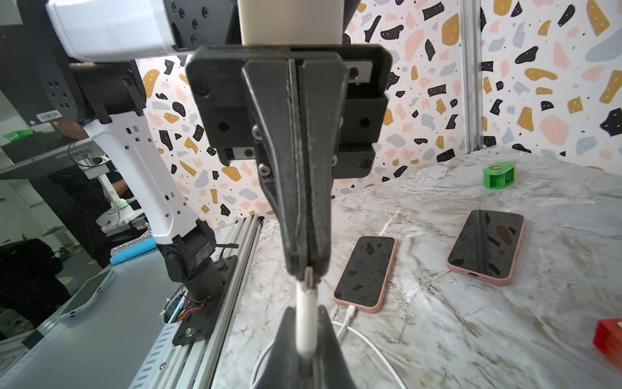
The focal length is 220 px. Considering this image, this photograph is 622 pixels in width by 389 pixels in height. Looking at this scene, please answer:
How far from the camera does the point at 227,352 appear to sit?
32.8 centimetres

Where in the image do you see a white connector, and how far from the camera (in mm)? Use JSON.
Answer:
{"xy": [350, 308], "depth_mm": 317}

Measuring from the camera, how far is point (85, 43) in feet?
0.802

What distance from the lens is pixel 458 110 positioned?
648 mm

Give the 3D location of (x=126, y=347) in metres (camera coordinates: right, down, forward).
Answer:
(-0.334, 0.268, 0.405)

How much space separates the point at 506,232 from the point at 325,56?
398 mm

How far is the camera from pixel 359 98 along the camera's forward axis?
4.74 inches

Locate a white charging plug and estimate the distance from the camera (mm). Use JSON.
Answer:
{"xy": [306, 331], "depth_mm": 66}

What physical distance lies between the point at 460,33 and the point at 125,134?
0.785 meters

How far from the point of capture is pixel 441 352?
242 mm

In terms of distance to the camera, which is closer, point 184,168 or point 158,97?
point 158,97

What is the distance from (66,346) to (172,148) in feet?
1.597

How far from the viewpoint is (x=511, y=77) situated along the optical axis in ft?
1.711

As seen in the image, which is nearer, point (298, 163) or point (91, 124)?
point (298, 163)

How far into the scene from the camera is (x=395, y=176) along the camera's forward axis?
28.23 inches

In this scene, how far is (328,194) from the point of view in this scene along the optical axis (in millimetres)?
69

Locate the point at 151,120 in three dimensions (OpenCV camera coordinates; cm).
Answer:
(-45.4, -19.7, 63.6)

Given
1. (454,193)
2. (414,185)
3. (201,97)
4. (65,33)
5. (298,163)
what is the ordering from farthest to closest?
(414,185) → (454,193) → (65,33) → (201,97) → (298,163)

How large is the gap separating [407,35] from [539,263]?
561mm
